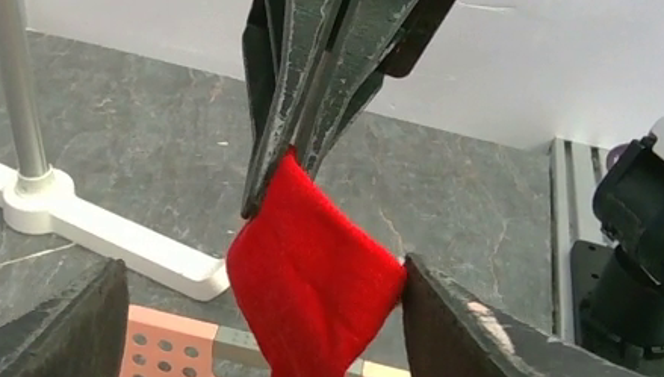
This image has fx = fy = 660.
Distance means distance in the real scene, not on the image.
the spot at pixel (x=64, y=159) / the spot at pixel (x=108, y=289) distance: 51.9 centimetres
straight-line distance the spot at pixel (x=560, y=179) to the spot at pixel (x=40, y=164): 51.1 centimetres
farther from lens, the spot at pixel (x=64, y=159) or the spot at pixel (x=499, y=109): the spot at pixel (x=499, y=109)
